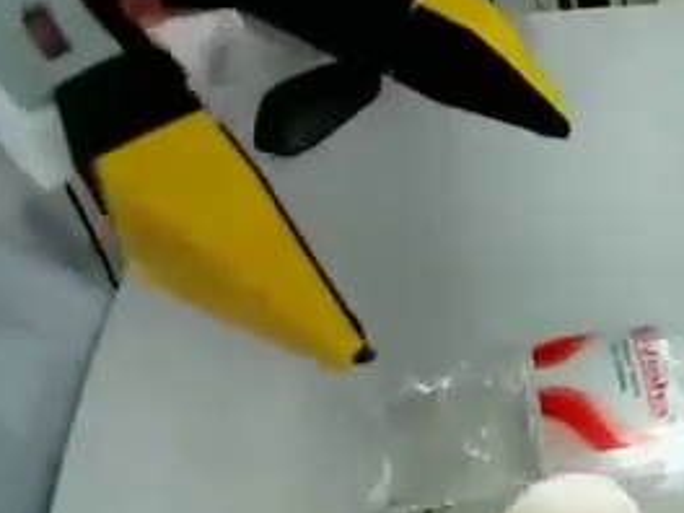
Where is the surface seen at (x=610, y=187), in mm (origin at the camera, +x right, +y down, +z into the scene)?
(138, -39, 257)

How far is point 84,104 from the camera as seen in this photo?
0.085 m

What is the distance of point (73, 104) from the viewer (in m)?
0.084

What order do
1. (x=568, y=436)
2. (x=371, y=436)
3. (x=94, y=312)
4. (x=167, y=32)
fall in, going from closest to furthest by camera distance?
1. (x=568, y=436)
2. (x=371, y=436)
3. (x=94, y=312)
4. (x=167, y=32)

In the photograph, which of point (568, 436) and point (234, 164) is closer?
point (234, 164)

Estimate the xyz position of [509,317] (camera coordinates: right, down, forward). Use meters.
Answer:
(0.074, 0.027, 0.232)

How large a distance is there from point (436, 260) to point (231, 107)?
0.906ft

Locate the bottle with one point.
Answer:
(617, 413)

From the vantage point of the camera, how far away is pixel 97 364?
32.0 cm

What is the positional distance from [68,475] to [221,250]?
0.903ft

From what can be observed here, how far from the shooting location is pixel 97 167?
3.07 inches

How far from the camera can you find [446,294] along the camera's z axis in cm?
25.3

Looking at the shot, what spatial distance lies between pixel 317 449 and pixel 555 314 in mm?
121

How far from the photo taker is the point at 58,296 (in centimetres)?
32.8

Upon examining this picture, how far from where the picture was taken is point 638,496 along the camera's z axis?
162mm

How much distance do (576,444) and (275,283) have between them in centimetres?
10.9

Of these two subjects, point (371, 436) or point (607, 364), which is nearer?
point (607, 364)

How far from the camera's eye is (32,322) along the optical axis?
1.022ft
